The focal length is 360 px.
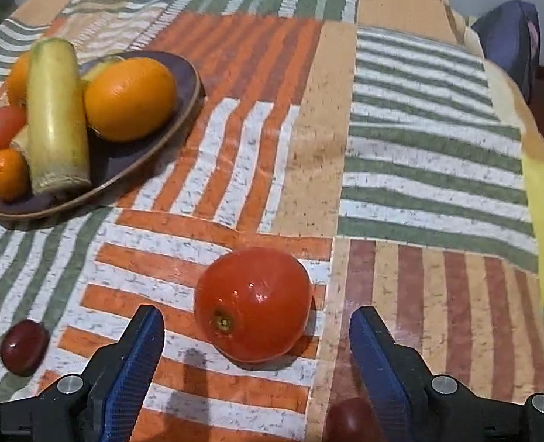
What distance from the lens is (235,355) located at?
13.1 cm

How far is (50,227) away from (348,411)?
0.615ft

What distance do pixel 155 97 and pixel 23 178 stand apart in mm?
103

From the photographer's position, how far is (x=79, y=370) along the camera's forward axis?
5.21 inches

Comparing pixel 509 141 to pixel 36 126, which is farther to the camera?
pixel 509 141

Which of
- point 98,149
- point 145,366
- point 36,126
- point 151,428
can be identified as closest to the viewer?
point 145,366

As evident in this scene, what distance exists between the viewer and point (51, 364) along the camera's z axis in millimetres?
134

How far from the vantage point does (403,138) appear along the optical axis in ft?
0.690

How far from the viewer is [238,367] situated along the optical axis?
142 millimetres

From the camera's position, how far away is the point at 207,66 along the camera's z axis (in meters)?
0.280

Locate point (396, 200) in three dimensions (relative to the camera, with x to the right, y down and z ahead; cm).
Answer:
(7.0, -1.1, 19.3)

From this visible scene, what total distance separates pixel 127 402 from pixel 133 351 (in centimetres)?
1.5

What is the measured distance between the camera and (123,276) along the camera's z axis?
0.540ft

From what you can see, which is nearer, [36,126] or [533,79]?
[36,126]

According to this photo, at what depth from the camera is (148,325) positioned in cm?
10.2

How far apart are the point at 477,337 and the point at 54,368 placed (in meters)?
0.193

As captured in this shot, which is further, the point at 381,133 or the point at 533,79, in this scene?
the point at 533,79

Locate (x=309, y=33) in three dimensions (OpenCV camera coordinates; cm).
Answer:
(3.7, -17.7, 30.7)

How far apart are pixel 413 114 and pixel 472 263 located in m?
0.124

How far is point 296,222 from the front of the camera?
18.8 cm

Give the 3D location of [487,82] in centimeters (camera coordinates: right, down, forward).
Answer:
(20.3, -13.0, 27.7)

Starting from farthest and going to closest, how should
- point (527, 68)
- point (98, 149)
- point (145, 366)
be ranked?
point (527, 68), point (98, 149), point (145, 366)

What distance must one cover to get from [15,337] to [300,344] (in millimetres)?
131
